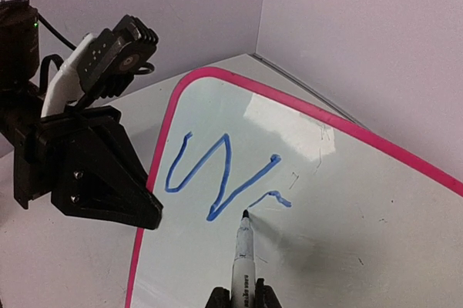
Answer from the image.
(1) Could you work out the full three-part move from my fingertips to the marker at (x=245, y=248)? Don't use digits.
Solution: Left: zero inches; up: zero inches; forward: one inch.
